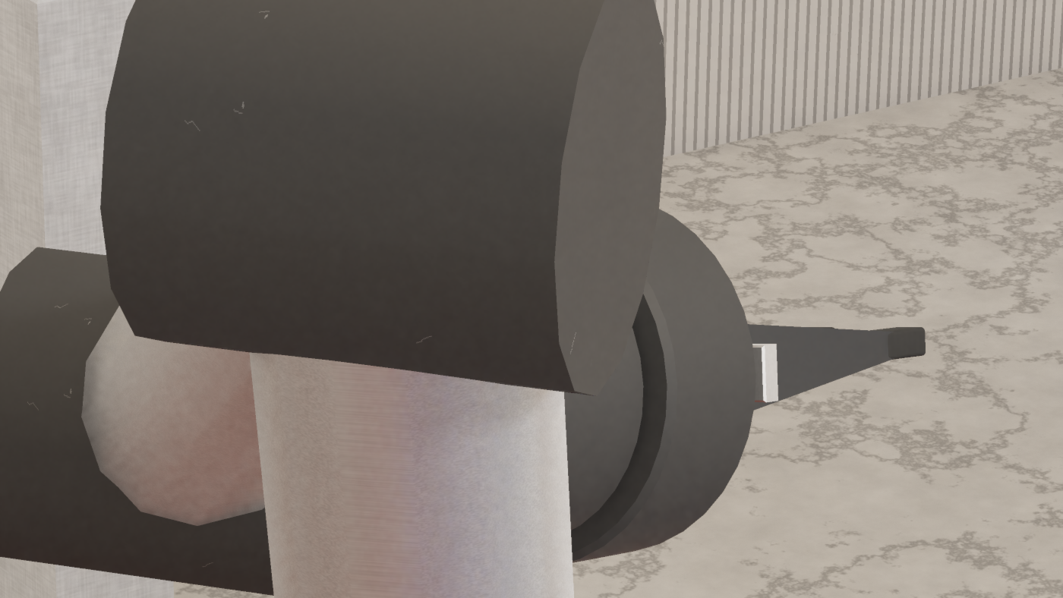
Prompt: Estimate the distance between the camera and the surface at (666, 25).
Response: 4.779 m

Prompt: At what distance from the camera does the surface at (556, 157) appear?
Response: 0.575 m

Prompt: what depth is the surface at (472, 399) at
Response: 0.611 m

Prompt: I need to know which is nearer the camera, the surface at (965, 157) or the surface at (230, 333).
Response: the surface at (230, 333)

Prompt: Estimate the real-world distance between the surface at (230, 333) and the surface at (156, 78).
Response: 0.041 m

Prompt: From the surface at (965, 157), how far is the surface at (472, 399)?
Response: 4.281 m

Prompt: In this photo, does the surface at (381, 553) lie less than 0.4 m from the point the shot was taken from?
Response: no

